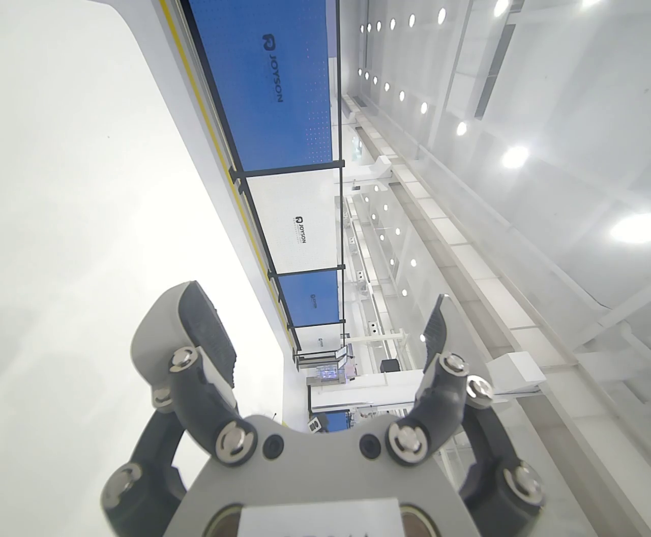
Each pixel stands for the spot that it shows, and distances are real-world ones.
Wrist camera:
Input: Measure the straight-line distance from the spot at pixel [293, 126] to the spot at pixel [372, 268].
Output: roughly 15.7 ft
Input: Measure the straight-line distance from the spot at pixel [183, 83] to the spot at pixel [441, 103].
Output: roughly 14.8 ft
Input: Measure the straight-line distance from the spot at pixel [544, 162] to the spot at pixel [255, 327].
Output: roughly 12.7 ft
Input: Depth difference? the spot at pixel [293, 126] vs. the spot at pixel [183, 83].
Output: roughly 1.7 ft
